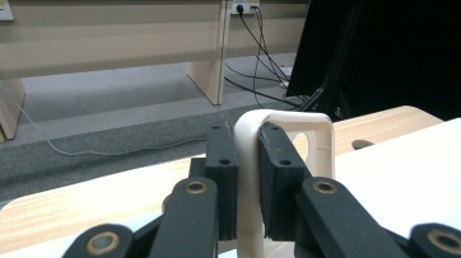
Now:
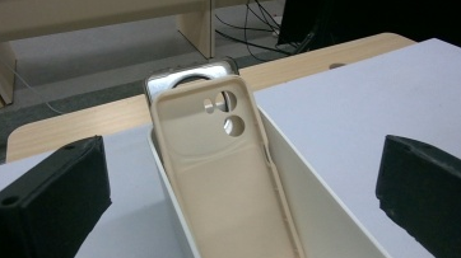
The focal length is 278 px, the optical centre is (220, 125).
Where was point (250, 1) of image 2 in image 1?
[260, 54]
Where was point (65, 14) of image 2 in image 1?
[79, 56]
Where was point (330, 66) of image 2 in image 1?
[355, 144]
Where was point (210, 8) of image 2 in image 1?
[221, 57]
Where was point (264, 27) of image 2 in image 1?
[271, 77]
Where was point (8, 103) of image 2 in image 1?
[9, 138]
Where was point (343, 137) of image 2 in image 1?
hidden
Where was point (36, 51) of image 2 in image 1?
[46, 86]
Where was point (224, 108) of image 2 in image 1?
hidden
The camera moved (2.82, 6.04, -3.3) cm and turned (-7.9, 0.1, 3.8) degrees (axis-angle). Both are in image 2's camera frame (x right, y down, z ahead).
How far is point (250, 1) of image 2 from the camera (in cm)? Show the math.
Match in image 1: (260, 54)
Lens distortion: small
Without the rotation = (260, 54) rotated by (7.9, -0.1, -3.8) degrees = (255, 9)
Parallax in y = 9 - 1 = 8 px, too small to triangulate
Depth by eye ~ 168.8 cm
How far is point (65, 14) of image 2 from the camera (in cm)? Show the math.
Match in image 1: (79, 56)
Lens distortion: small
Without the rotation = (79, 56) rotated by (7.9, -0.1, -3.8) degrees = (67, 24)
Parallax in y = 24 - 14 = 10 px
Pixels from centre = 24 - 125 = -101 px
Depth = (focal length * move down - pixels from centre * move ahead) / parallax = (278 * 6.04 - (-101) * (-3.3)) / 10 = (1679.12 - 333.3) / 10 = 1345.82 / 10 = 134.6 cm
